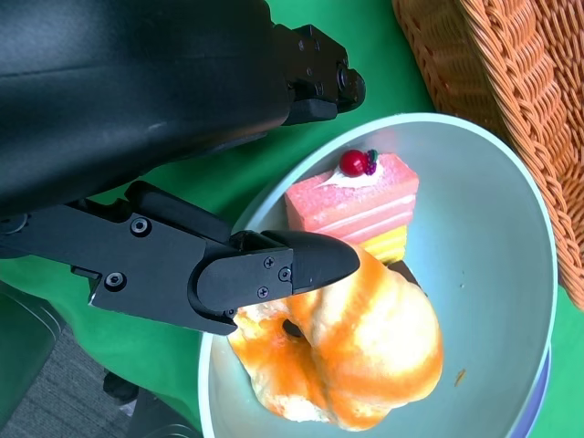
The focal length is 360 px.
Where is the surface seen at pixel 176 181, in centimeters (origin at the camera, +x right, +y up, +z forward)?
(-6.7, 2.1, 19.6)

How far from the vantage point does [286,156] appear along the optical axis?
0.22 meters

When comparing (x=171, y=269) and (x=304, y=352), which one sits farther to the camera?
(x=304, y=352)

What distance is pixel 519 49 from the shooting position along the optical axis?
0.921ft

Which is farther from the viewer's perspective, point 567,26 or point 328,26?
point 567,26

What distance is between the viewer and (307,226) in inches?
6.53

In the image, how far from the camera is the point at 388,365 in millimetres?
148

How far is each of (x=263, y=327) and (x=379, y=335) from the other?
6.0 cm

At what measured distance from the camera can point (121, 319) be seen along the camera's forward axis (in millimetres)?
190

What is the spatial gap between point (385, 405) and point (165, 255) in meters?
0.12

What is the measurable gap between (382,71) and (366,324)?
0.17 m

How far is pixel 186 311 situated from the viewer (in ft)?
0.35

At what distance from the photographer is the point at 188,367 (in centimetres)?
20.5

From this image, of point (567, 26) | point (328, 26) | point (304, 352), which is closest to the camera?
point (304, 352)

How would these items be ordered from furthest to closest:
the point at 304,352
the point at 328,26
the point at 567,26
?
the point at 567,26, the point at 328,26, the point at 304,352

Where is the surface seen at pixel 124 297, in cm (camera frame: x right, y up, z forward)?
(-4.6, -2.1, 9.5)

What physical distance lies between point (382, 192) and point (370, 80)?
10.3cm

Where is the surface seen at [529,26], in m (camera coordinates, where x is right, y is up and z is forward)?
(0.185, 0.154, 0.283)

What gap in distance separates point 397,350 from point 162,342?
12.8 centimetres

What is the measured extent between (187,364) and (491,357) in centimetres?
18.5

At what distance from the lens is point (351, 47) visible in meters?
0.23

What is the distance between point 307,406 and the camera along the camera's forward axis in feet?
0.56

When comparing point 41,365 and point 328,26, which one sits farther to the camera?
point 41,365
